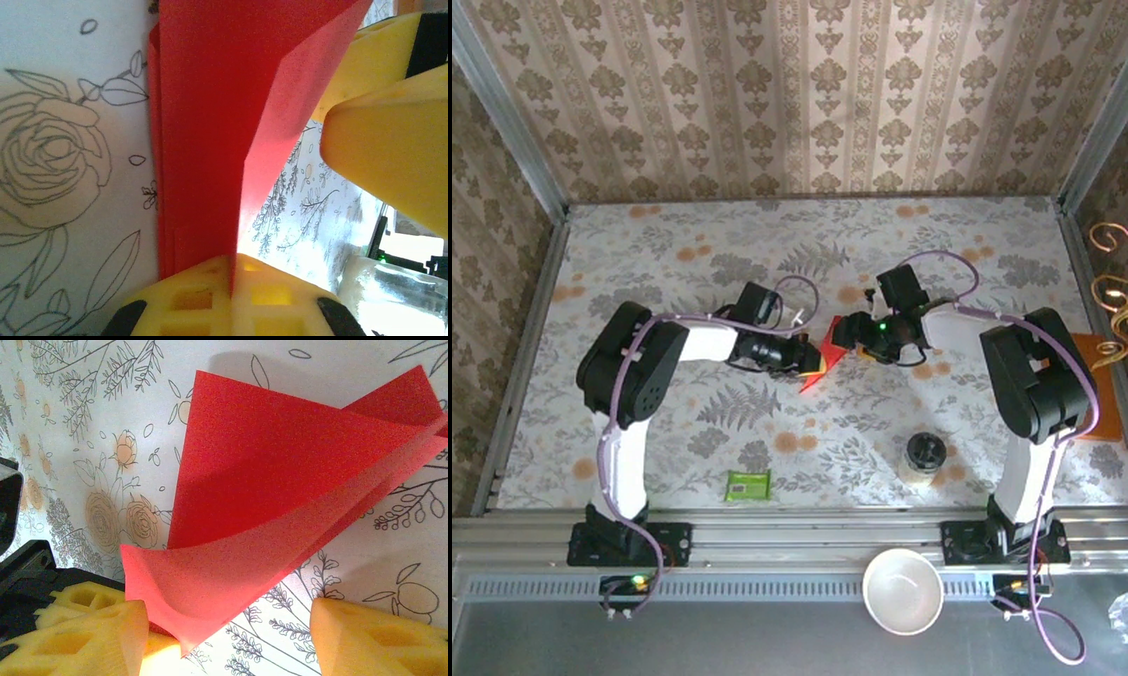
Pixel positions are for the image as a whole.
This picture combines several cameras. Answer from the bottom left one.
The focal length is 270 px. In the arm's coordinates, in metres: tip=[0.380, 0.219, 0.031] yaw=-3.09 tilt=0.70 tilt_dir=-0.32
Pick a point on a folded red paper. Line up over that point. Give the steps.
Folded red paper: at (280, 466)
Where the gripper would land: (244, 600)
Offset right in the picture ~ 0.011 m
Offset up in the picture ~ 0.049 m
Picture right, in the arm's axes = (cos(yaw), sin(yaw)) = (cos(-3.09), sin(-3.09)) = (-0.999, -0.052)
Picture up, in the arm's axes = (-sin(yaw), cos(yaw)) = (0.052, -0.999)
Move = offset right * picture right + offset up * picture up = 0.011 * (-0.999, -0.052) + 0.049 * (0.052, -0.999) = (-0.008, -0.050) m
Target = tip + move = (0.380, 0.219) + (-0.008, -0.050) = (0.372, 0.169) m
Distance to move = sqrt((-0.008)**2 + (-0.050)**2) = 0.051 m
Lined up to begin with (within 0.02 m)? 0.051 >= 0.02, so no
